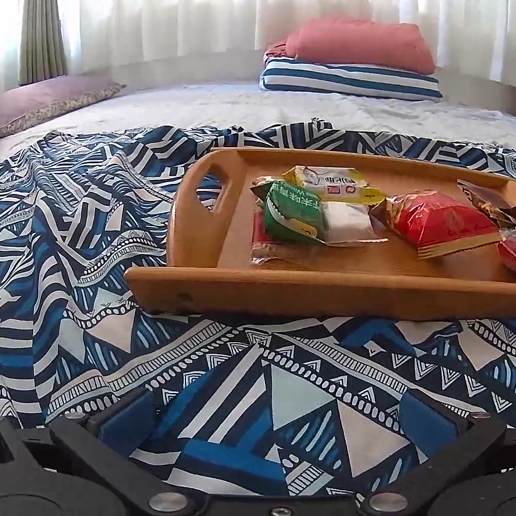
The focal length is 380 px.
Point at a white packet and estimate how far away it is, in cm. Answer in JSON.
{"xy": [347, 221], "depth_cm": 23.6}
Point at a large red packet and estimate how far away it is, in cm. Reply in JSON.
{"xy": [439, 219], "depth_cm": 21.4}
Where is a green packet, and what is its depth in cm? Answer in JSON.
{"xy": [293, 212], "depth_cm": 22.3}
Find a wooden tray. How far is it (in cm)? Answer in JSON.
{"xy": [383, 295], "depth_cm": 18.7}
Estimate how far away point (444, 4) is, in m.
1.144
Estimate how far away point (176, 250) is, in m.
0.200
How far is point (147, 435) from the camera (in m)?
0.127
